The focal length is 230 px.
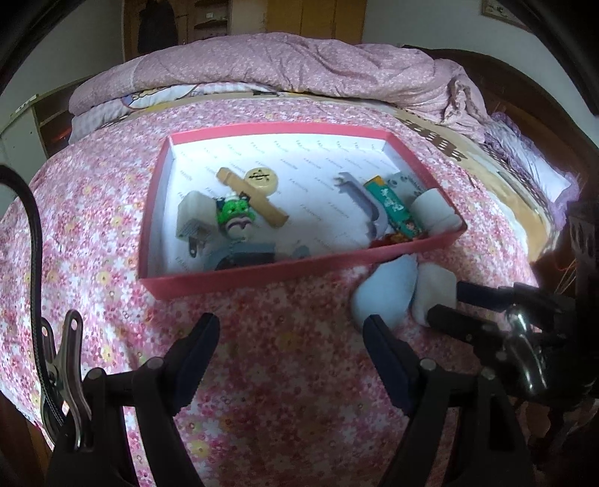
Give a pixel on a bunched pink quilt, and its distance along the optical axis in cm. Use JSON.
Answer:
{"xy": [285, 64], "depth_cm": 54.2}

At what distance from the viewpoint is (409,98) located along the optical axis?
0.592 m

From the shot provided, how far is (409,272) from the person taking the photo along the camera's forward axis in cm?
16.7

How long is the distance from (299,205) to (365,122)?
0.358 meters

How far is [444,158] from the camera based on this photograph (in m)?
0.328

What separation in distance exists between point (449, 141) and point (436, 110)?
0.276m

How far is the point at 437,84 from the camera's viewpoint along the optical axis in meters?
0.511

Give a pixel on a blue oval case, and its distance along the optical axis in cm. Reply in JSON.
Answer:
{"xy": [386, 290], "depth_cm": 15.6}

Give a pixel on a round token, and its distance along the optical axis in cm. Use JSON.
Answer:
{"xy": [261, 179], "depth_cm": 19.5}

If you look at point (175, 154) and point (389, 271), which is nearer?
point (389, 271)

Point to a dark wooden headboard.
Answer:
(524,116)

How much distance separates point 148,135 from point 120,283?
0.930 ft

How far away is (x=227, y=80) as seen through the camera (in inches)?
21.15

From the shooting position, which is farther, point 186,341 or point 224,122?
point 224,122

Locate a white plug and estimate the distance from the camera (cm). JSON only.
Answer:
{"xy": [192, 221], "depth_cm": 14.3}

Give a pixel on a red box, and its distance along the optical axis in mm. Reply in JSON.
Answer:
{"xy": [262, 272], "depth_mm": 138}

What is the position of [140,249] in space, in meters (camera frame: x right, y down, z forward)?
(-0.095, -0.004, 0.123)

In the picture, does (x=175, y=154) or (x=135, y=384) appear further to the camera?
(x=175, y=154)

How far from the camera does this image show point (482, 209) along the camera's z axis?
23.6cm

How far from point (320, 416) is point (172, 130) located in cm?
39.8

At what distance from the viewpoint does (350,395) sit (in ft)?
0.414

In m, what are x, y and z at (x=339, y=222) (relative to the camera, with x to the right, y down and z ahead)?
(0.043, -0.029, 0.196)

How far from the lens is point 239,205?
6.48 inches
